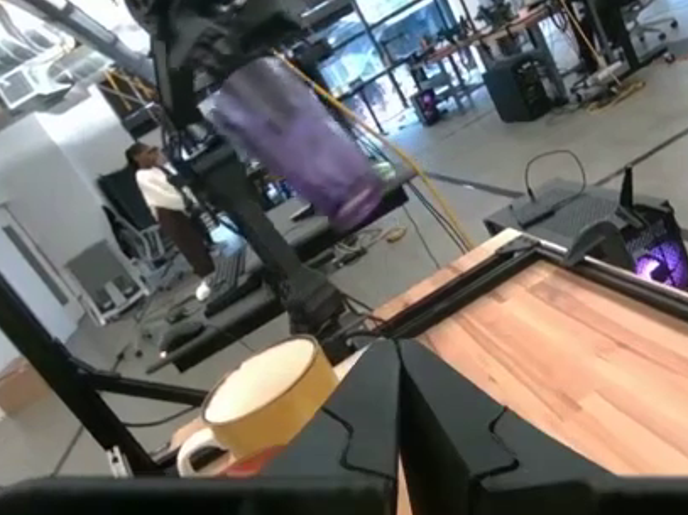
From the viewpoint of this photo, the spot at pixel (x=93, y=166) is 5322 mm away.
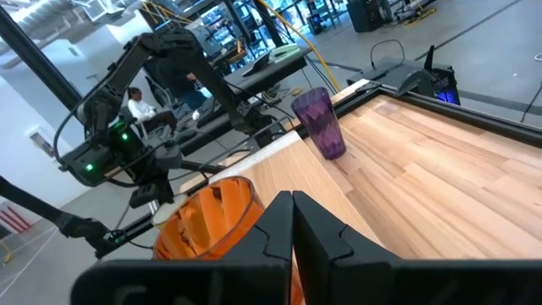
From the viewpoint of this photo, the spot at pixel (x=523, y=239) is 327 mm away.
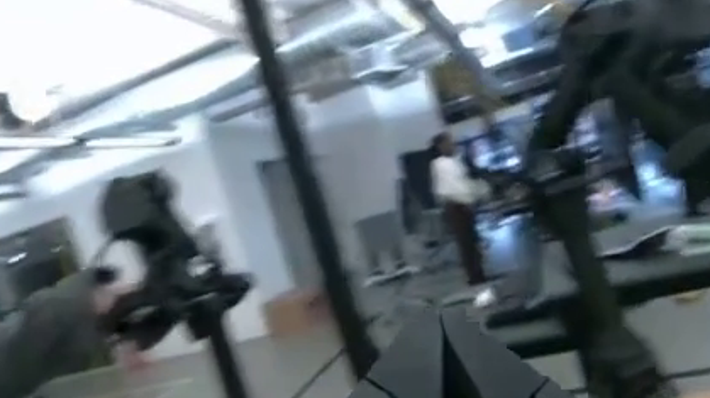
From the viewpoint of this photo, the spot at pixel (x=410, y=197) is 5400 mm away.
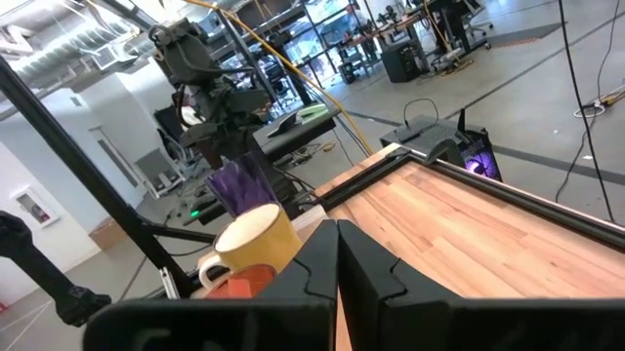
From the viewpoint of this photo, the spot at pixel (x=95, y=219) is 4996 mm away.
